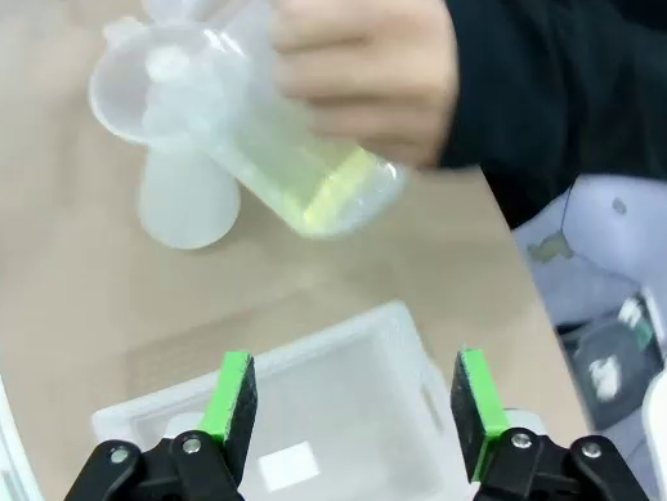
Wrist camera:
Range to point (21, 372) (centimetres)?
38.5
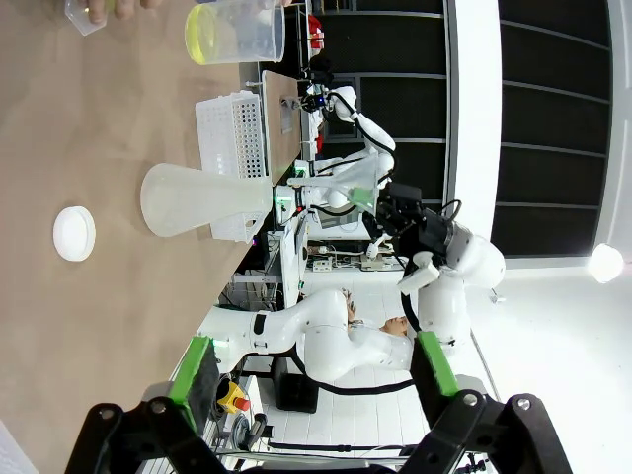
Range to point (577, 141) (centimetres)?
404.7
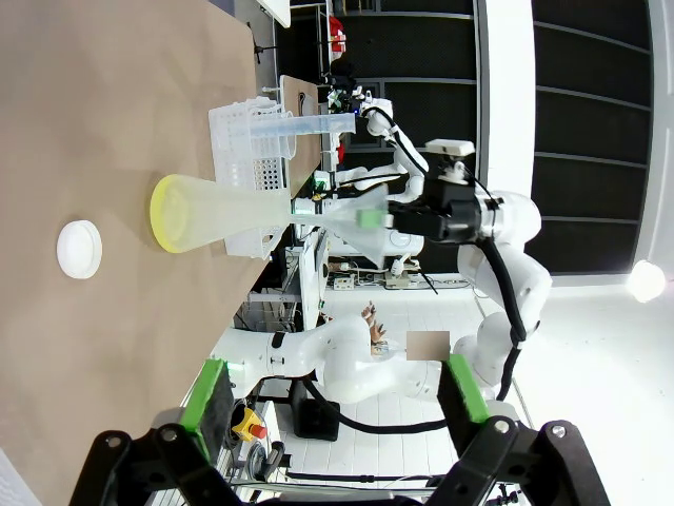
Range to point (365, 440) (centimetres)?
294.2
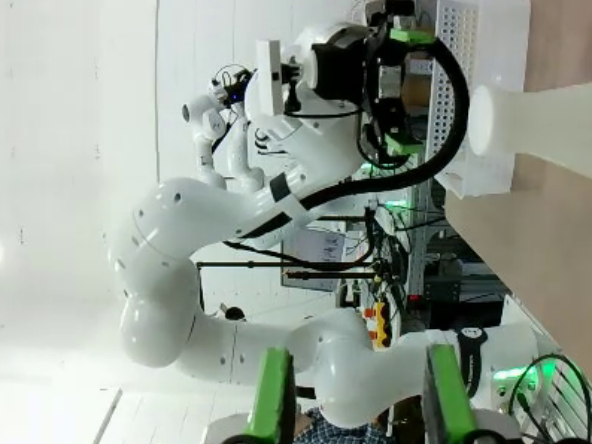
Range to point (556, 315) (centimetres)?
56.0
